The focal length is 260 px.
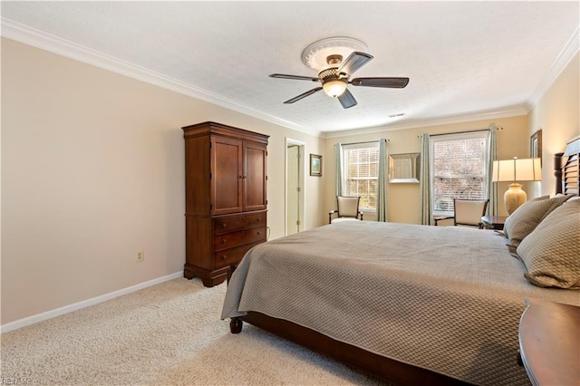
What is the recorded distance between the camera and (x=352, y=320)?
5.00 feet

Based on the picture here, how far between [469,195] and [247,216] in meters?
4.03

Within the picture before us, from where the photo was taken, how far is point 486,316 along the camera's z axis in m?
1.18

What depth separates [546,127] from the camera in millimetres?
3201

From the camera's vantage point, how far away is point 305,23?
2.05 metres

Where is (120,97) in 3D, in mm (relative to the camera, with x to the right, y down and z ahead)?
(-1821, -1025, 2799)

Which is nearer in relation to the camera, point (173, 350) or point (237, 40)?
point (173, 350)

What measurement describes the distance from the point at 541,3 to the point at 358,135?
4.05m

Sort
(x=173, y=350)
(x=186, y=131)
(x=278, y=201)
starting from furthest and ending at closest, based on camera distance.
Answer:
(x=278, y=201) > (x=186, y=131) > (x=173, y=350)

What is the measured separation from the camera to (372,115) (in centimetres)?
466

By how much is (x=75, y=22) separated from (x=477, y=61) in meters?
3.68

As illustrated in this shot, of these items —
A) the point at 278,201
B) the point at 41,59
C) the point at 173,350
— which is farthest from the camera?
the point at 278,201

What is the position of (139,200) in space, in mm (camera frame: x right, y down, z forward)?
(-1720, 88, 2977)

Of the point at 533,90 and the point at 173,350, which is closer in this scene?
the point at 173,350

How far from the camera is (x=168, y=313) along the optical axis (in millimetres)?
2428

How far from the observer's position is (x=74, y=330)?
213 cm

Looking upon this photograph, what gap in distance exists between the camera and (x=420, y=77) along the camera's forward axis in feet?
10.1

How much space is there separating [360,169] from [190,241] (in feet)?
13.3

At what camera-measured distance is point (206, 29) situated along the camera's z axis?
215 cm

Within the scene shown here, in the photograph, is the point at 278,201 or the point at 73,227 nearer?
the point at 73,227

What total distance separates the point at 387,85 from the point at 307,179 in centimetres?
363

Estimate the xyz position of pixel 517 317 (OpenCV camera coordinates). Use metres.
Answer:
(0.98, 0.54, 1.13)

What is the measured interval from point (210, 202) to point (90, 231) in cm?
120
